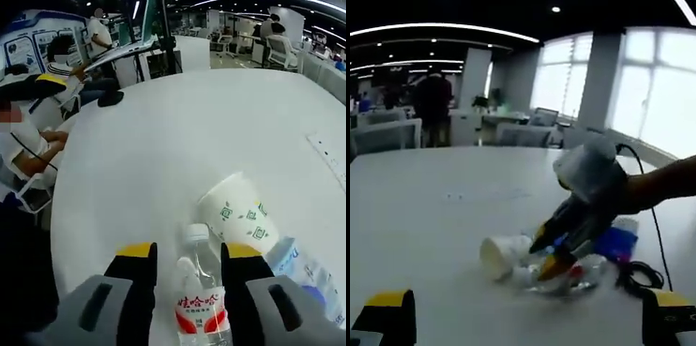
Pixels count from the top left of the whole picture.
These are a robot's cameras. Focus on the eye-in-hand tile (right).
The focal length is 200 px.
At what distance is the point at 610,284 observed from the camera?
305 mm

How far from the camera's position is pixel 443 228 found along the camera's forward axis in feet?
1.36

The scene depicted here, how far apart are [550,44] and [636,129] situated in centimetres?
297.0

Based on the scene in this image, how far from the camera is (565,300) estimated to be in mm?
275

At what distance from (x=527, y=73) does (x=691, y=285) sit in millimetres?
5171

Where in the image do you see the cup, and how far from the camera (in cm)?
[503, 253], 30.5 cm

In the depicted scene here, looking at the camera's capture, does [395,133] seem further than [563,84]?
No

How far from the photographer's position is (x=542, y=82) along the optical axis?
423.1 centimetres

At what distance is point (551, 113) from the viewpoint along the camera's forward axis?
94.49 inches

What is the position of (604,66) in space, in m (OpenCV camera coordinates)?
(1.204, -1.711, 2.586)

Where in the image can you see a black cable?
(640,276)

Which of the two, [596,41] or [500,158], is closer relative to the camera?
[500,158]

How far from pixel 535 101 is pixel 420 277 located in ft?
15.34

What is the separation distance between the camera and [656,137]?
2056 millimetres

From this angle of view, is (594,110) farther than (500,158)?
Yes

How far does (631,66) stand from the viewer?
87.96 inches

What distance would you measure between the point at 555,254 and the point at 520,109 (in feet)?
16.72

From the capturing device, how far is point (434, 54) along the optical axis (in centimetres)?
438.1

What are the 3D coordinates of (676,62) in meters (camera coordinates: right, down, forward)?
(1.791, -1.449, 1.591)
